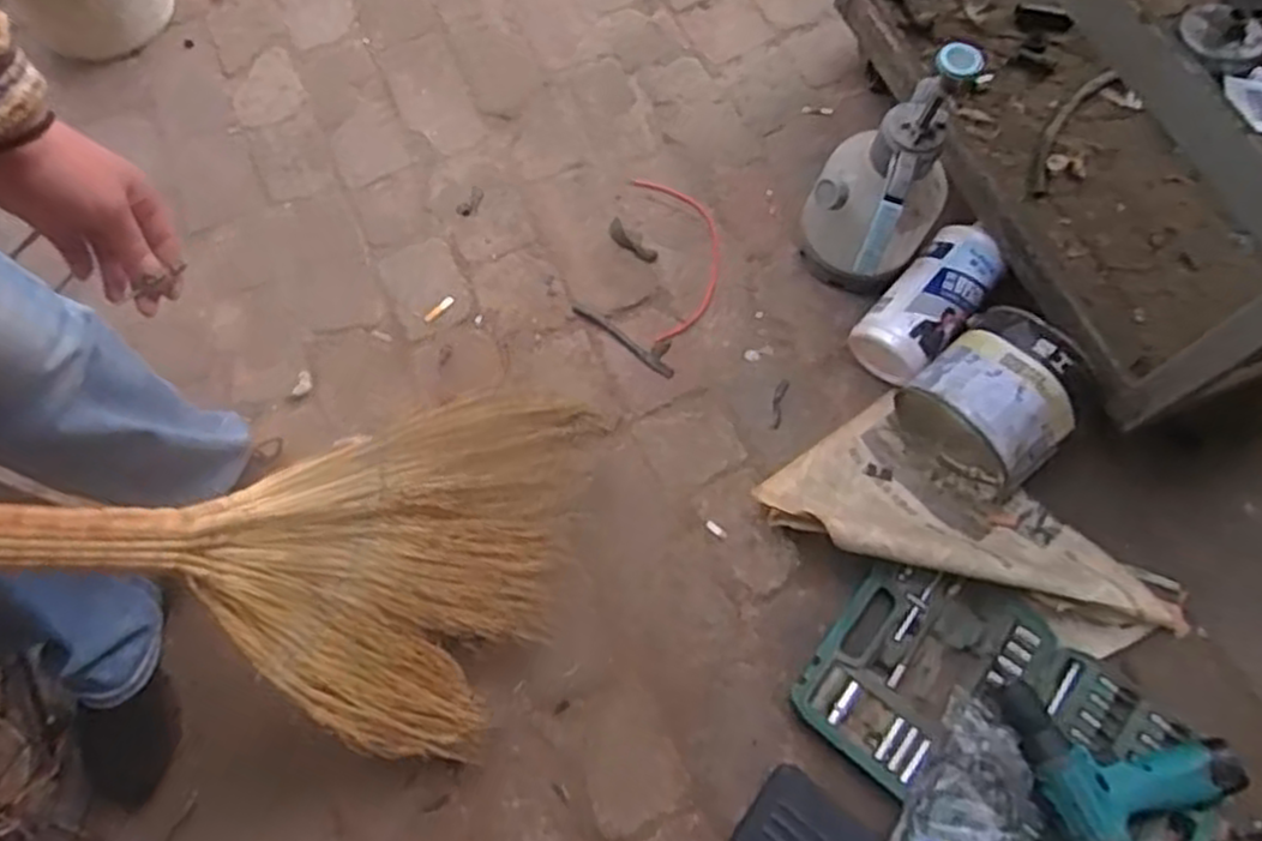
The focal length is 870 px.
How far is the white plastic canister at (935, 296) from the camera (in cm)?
112.1
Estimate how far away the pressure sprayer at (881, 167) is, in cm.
102.9
